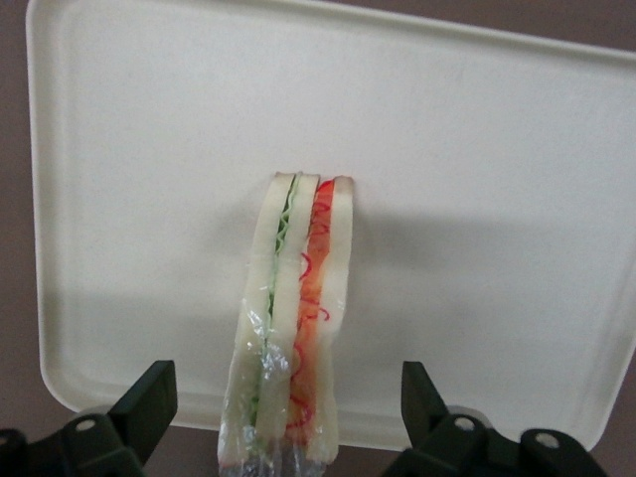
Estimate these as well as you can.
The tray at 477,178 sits 152mm from the gripper's fingertips.
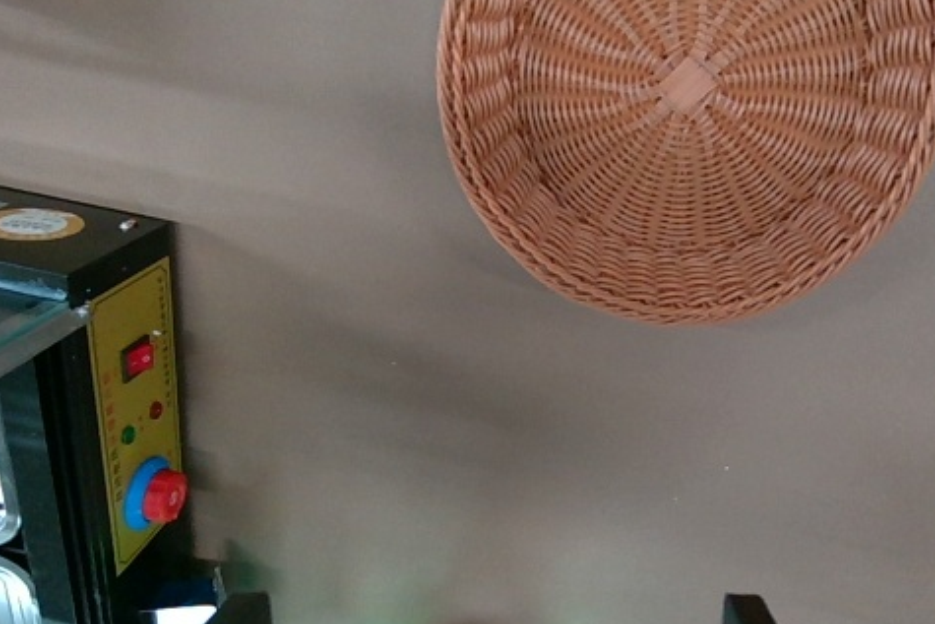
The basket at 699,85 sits 390mm from the gripper's fingertips.
